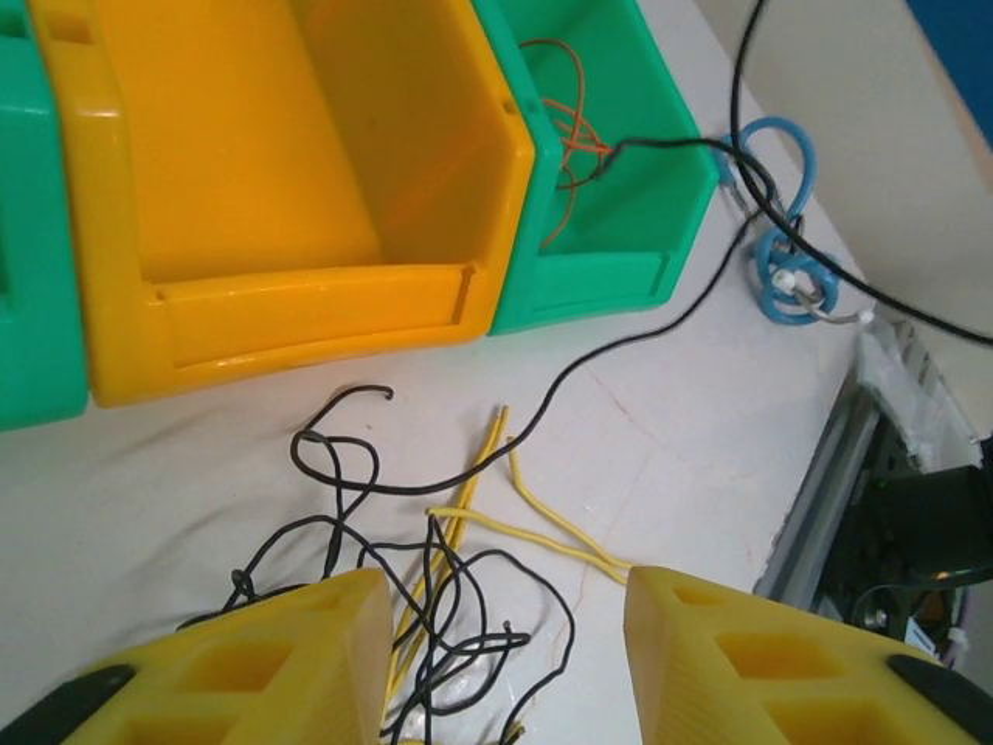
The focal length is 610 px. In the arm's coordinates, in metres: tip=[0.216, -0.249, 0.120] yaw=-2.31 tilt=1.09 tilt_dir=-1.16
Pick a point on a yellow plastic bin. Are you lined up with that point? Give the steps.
Yellow plastic bin: at (298, 171)
Going straight down, the gripper lands at: (276, 643)
Gap right in the image ~ -0.021 m, ignoring height (the point only appears right of the landing spot because of the viewpoint)
Gap up in the image ~ 0.158 m
Image right, in the arm's axes = (cos(yaw), sin(yaw)) = (cos(-2.31), sin(-2.31)) = (-0.674, -0.739)
Image up, in the arm's axes = (-sin(yaw), cos(yaw)) = (0.739, -0.674)
Move = gap right * image right + gap up * image up = -0.021 * (-0.674, -0.739) + 0.158 * (0.739, -0.674) = (0.131, -0.091) m
Goal = tip + move = (0.216, -0.249) + (0.131, -0.091) = (0.347, -0.340) m
Length of the move = sqrt(0.131**2 + (-0.091)**2) = 0.160 m
Lined up (within 0.02 m)? 0.160 >= 0.02, so no
